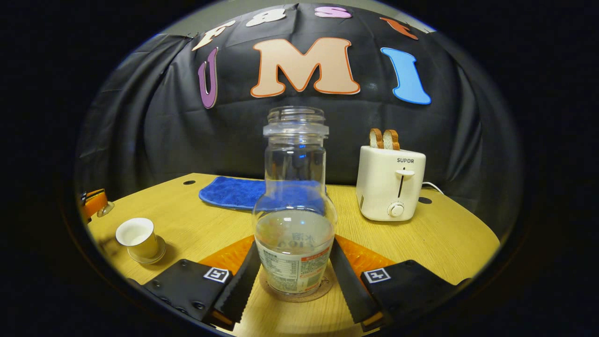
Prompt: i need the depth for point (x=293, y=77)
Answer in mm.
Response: 358mm.

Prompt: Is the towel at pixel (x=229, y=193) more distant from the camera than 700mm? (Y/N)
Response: N

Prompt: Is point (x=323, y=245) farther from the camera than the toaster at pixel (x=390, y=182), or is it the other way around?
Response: That's the toaster at pixel (x=390, y=182).

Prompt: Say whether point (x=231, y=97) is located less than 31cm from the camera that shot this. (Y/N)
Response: N

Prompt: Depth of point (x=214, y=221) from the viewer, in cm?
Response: 23.3cm, roughly.

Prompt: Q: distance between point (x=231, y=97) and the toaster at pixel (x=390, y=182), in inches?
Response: Best guess: 21.5in.

